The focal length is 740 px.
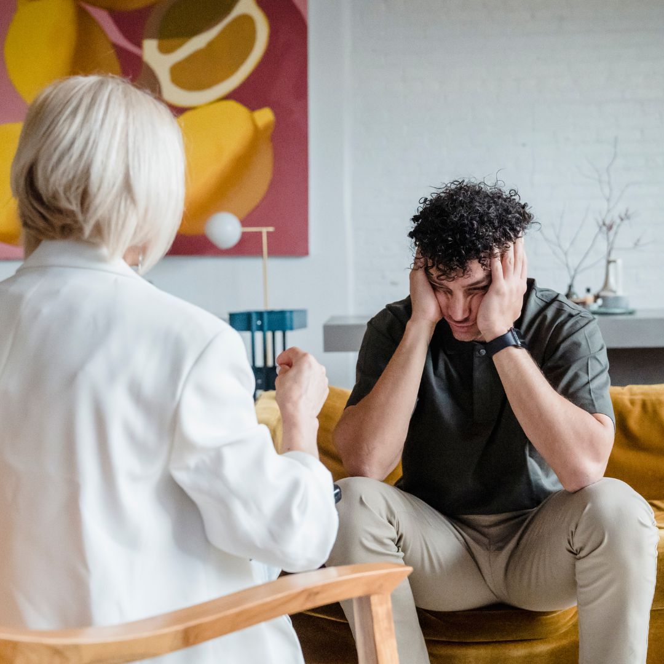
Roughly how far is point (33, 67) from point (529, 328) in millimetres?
3724

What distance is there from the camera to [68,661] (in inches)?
27.4

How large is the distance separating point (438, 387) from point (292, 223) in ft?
9.31

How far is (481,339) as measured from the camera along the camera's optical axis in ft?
5.60

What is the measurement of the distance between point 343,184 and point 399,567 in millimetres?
3726

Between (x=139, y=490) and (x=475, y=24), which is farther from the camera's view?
(x=475, y=24)

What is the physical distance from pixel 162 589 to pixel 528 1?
439cm

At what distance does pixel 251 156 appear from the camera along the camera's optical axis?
14.2ft

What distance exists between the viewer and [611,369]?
4.28 meters

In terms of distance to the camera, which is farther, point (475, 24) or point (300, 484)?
point (475, 24)

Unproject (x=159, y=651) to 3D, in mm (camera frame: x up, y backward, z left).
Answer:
(-317, -739, 171)

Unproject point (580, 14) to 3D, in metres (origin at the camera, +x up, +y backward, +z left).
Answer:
(1.86, -4.37, -1.46)

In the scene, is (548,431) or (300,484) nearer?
(300,484)

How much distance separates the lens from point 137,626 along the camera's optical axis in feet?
2.41

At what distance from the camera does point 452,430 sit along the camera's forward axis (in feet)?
5.43

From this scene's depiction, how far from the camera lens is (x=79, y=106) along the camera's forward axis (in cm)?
87

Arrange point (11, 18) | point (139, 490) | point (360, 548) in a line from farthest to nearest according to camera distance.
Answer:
point (11, 18) > point (360, 548) > point (139, 490)

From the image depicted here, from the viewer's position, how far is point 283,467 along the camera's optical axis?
0.88 metres

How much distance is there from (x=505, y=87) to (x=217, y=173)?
1777 millimetres

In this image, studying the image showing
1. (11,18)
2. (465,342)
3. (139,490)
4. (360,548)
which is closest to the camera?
(139,490)

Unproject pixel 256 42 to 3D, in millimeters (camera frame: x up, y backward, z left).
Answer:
(1673, -4309, 436)

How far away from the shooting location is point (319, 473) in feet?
3.08

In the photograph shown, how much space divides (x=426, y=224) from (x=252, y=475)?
3.16 ft
